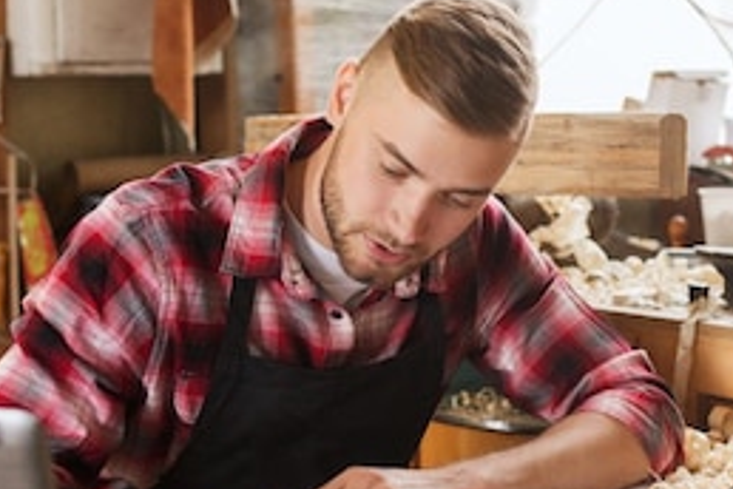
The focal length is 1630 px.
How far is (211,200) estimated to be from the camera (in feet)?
5.85

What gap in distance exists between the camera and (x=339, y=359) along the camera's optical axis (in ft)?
6.00

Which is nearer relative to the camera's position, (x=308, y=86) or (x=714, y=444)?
(x=714, y=444)

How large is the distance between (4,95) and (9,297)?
40cm

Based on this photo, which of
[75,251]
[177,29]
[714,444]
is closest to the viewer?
[75,251]

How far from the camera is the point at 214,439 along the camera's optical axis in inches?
69.8

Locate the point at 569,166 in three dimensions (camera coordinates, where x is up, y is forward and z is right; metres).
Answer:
(0.11, 2.27, 0.28)

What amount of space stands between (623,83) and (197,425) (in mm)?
2041

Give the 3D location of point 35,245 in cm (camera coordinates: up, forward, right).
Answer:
(0, 325, -64)

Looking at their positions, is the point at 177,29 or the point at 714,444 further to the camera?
the point at 177,29

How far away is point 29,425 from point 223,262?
71 centimetres

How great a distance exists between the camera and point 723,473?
1892 mm

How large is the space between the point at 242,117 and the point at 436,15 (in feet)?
5.45

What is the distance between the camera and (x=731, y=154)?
3.00m

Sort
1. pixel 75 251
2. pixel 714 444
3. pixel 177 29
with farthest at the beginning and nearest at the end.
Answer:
1. pixel 177 29
2. pixel 714 444
3. pixel 75 251

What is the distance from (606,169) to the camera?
2239 millimetres

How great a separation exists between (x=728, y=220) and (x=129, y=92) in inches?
57.1

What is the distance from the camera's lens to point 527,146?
229cm

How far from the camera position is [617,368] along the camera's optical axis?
193 centimetres

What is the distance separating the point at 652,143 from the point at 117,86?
5.47ft

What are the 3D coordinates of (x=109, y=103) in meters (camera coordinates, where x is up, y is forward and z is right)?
(0.30, 3.57, -0.55)

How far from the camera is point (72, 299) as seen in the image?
5.50 ft

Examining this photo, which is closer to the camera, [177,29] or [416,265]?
[416,265]
